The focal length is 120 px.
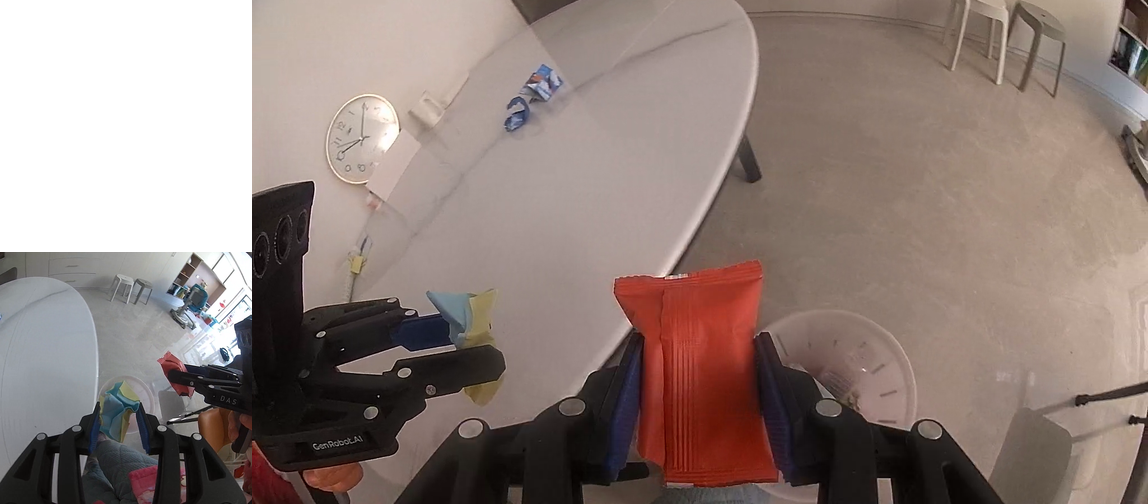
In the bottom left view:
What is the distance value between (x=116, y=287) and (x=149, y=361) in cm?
124.6

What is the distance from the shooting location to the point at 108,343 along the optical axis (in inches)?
49.20

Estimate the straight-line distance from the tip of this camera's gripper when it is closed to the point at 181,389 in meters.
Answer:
0.092

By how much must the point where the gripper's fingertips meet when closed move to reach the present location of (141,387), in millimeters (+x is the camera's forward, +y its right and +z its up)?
(435, 81, -12)

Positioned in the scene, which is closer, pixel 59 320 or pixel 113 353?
pixel 59 320

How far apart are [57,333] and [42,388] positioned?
0.479ft

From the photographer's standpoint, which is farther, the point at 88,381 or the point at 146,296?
the point at 146,296

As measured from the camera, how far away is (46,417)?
17.5 centimetres

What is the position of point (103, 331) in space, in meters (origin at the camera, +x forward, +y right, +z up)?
(1.303, -0.258, 0.550)

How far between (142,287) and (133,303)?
0.357m

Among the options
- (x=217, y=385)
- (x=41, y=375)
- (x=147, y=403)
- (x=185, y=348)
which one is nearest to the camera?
(x=217, y=385)

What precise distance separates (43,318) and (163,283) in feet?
8.568

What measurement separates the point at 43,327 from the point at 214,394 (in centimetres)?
37.5

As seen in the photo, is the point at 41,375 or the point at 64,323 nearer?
the point at 41,375

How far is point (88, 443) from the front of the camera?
6.4 cm

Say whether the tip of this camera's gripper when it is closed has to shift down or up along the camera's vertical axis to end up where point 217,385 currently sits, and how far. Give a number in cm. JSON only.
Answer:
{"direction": "up", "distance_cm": 2.6}

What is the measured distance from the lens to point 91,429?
0.075m

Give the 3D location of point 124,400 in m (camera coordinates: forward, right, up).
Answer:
(0.107, -0.001, -0.021)

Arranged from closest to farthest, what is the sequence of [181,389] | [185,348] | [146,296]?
[181,389]
[185,348]
[146,296]

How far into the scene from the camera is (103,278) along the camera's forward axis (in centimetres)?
149.9

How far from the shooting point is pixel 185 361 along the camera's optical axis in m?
1.640

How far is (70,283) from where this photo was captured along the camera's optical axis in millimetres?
1377

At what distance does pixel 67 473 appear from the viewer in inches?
1.46

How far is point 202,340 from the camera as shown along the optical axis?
233.4 centimetres

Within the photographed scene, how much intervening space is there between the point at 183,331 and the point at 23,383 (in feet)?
8.157

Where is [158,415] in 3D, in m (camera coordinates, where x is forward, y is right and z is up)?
(1.123, 0.321, -0.367)

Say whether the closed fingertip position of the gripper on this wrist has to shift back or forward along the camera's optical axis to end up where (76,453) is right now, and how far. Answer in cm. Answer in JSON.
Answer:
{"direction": "back", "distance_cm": 7.7}
